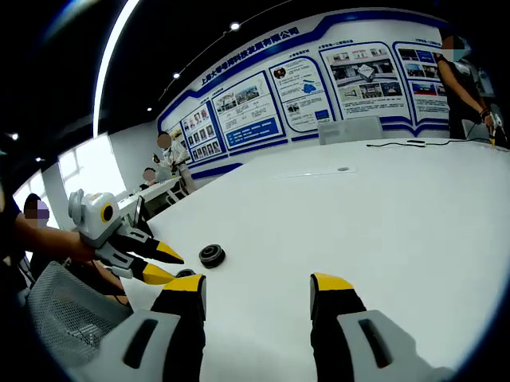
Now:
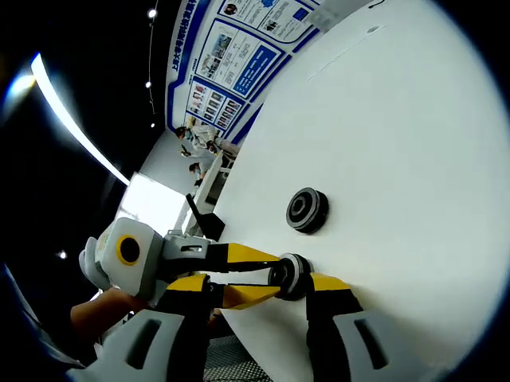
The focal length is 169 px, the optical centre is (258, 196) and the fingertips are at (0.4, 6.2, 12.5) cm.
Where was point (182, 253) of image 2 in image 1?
[130, 235]
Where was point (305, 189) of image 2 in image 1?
[217, 245]
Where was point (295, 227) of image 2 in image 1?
[201, 259]
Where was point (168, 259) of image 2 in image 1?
[119, 234]
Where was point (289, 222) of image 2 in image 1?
[200, 255]
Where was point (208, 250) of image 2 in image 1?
[147, 239]
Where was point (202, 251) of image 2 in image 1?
[143, 239]
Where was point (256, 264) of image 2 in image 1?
[173, 259]
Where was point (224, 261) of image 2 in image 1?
[154, 248]
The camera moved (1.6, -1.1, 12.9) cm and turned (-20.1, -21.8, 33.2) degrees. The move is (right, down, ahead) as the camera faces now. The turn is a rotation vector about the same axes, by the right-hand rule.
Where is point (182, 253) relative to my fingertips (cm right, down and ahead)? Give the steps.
In image 1: (130, 235)
Lens distortion: too large to triangulate
Depth by eye ≈ 14.8 cm
Right of the camera ≈ -7.4 cm
Down from the camera ≈ 5.6 cm
Offset = (right, down, depth) − fingertips = (-7.4, 5.6, 14.8) − (0.4, 6.2, 12.5) = (-7.8, -0.6, 2.3) cm
Between the fingers? no
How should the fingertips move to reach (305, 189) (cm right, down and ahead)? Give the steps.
In image 1: (217, 245)
Lens distortion: too large to triangulate
Depth by eye ≈ 16.0 cm
Right of the camera ≈ 4.6 cm
Down from the camera ≈ -0.7 cm
Offset = (right, down, depth) − fingertips = (4.6, -0.7, 16.0) − (0.4, 6.2, 12.5) = (4.2, -6.9, 3.5) cm
Between the fingers? no
